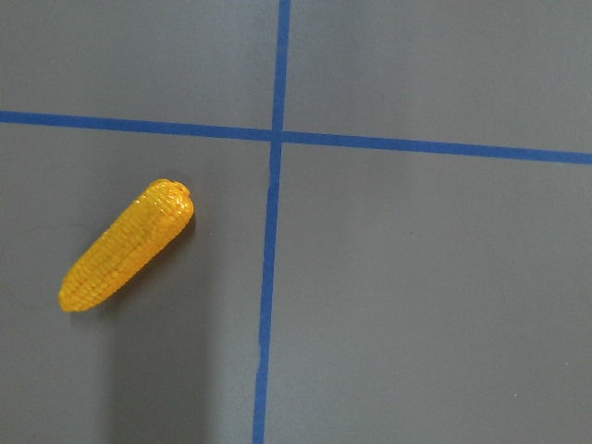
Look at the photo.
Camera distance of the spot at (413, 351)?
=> 0.380 m
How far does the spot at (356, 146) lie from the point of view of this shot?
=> 0.382 m
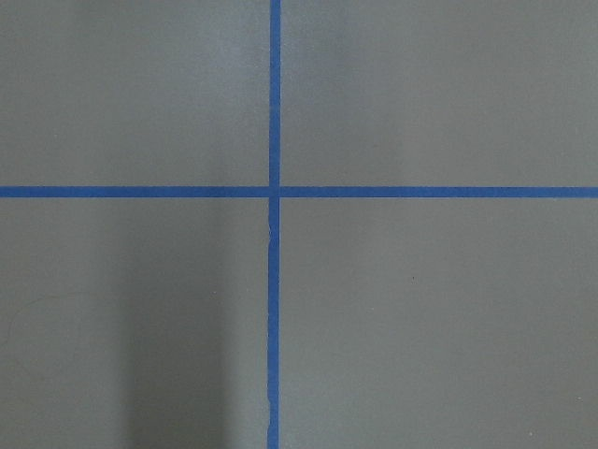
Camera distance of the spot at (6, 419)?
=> 0.365 m
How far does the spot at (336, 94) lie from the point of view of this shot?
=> 0.402 m
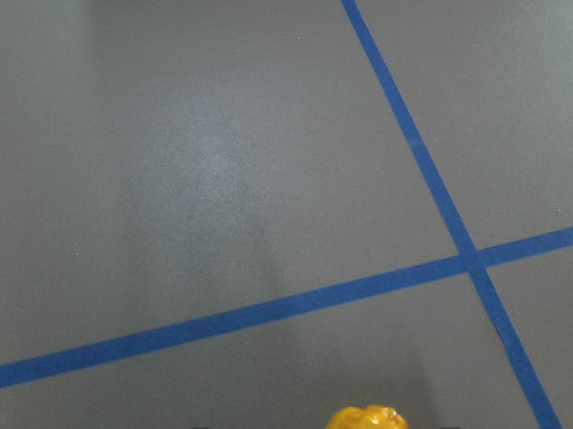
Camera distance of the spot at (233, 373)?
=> 0.189 m
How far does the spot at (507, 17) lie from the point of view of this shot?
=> 0.309 m
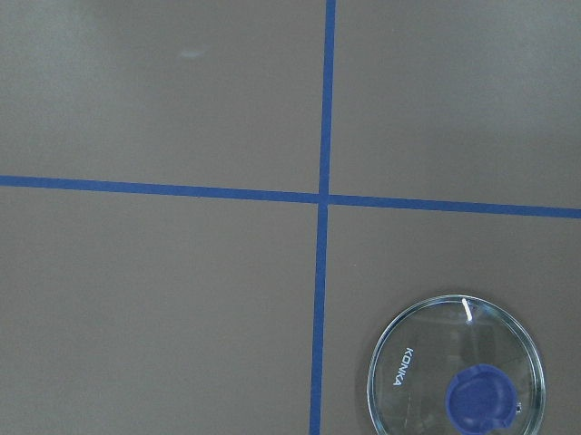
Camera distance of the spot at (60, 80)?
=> 0.425 m
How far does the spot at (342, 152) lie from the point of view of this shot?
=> 0.431 m
